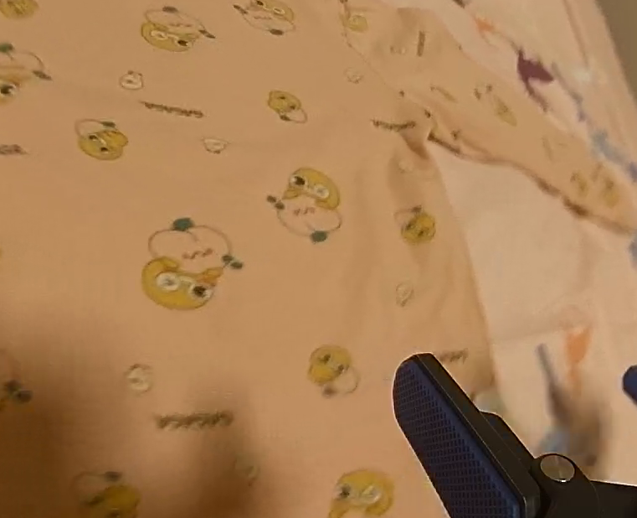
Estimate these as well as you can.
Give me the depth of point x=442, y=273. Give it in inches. 12.4
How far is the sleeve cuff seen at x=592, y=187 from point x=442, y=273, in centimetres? 28.2
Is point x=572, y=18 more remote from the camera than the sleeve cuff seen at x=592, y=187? Yes.
